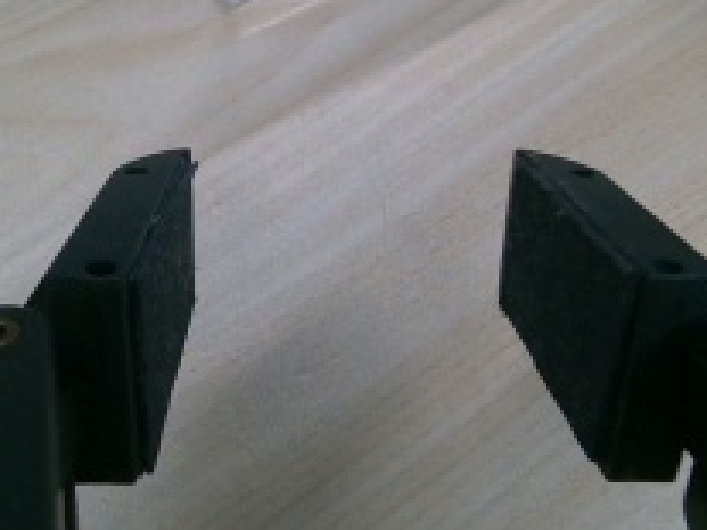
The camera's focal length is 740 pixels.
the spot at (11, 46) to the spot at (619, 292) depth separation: 3 in
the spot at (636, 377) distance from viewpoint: 3 in
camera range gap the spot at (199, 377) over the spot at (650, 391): 2 in
